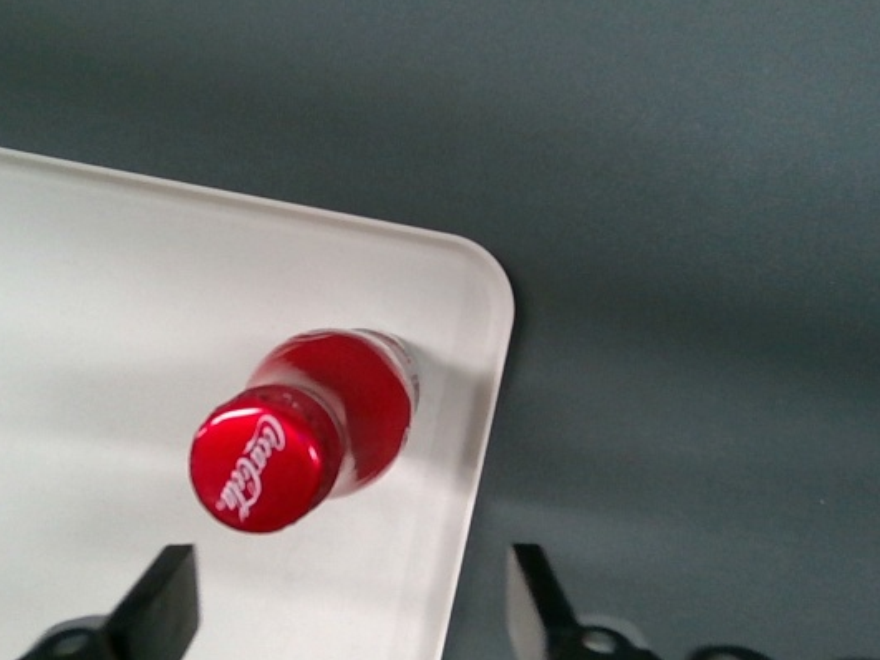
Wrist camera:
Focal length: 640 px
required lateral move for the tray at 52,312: left
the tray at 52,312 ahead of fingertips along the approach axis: 17 cm
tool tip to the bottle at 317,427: 5 cm
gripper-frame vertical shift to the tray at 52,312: up 5 cm
